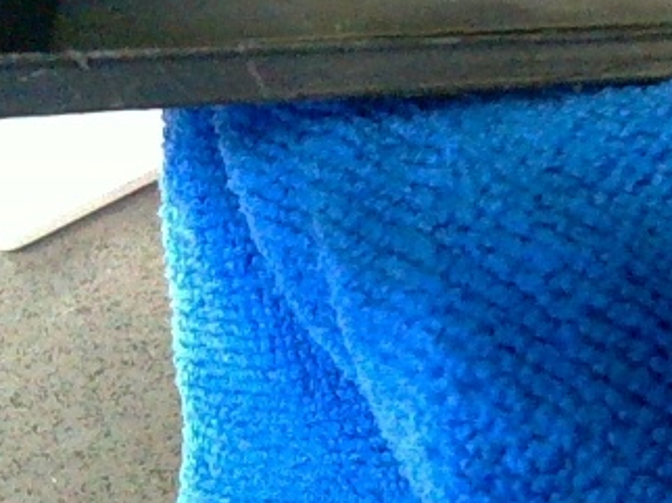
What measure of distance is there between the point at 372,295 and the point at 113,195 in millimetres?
483

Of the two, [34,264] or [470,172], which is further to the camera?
[34,264]

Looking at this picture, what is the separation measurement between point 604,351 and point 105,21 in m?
0.044

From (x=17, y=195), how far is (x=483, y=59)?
1.692ft

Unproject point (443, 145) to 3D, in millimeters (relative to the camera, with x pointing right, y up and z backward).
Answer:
(8, 8, -61)

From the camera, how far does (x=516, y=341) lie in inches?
2.25

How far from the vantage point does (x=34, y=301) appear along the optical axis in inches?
18.96

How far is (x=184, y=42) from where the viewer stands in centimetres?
6.5

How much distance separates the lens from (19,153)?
0.560 meters

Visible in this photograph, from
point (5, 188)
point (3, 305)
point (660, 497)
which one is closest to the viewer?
point (660, 497)

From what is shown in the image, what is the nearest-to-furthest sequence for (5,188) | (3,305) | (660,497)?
(660,497)
(3,305)
(5,188)

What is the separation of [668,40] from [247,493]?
2.57 inches

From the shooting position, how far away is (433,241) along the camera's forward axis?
0.060 metres

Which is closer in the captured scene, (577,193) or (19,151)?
(577,193)

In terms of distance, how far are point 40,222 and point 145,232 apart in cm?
6.1

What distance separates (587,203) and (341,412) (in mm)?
42

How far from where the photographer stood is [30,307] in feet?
1.569

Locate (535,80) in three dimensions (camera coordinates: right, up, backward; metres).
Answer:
(0.014, 0.012, -0.057)

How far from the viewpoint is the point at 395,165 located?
0.062 meters

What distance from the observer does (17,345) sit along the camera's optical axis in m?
0.461

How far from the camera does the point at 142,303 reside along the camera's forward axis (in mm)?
469

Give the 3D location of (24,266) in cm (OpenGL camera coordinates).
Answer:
(-17.5, -0.9, -50.2)
